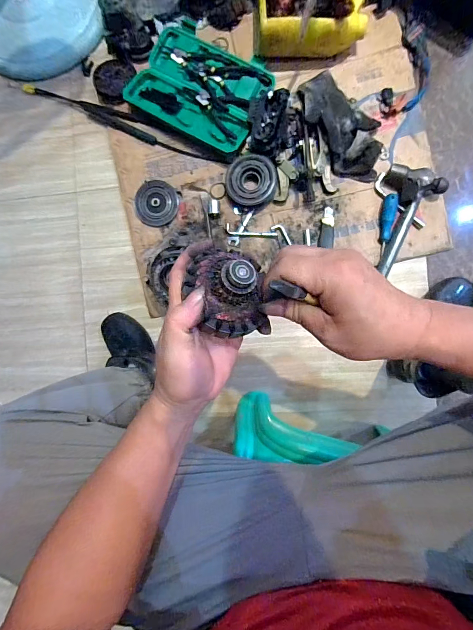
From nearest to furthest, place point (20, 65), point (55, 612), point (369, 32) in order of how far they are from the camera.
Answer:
1. point (55, 612)
2. point (369, 32)
3. point (20, 65)

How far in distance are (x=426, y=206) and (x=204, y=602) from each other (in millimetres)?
793

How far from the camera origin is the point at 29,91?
832 mm

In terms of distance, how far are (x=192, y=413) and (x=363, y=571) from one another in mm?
238

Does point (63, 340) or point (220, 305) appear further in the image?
point (63, 340)

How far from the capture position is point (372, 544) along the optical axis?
33.4 cm

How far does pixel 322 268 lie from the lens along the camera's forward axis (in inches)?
9.05

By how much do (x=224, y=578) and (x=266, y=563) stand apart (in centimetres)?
4.7

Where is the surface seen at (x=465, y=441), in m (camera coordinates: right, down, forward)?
(0.229, 0.126, 0.327)

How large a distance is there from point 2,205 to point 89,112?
0.325m

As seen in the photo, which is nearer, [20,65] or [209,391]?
[209,391]

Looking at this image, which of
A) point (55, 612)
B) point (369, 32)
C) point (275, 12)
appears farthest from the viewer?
point (369, 32)

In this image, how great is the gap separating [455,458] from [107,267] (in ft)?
2.534

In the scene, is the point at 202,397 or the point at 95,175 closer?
the point at 202,397

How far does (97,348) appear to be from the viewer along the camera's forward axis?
2.677ft

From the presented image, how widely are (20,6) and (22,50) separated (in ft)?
0.301

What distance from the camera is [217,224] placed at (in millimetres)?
757

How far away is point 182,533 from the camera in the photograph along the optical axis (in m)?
0.356

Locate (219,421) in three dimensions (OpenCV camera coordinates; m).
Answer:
(-0.040, 0.253, 0.781)

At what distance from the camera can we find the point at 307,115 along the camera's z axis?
67.1 cm

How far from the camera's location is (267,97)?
0.670 m

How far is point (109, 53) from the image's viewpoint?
0.798m

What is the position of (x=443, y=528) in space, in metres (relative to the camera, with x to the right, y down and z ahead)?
(0.203, 0.210, 0.321)
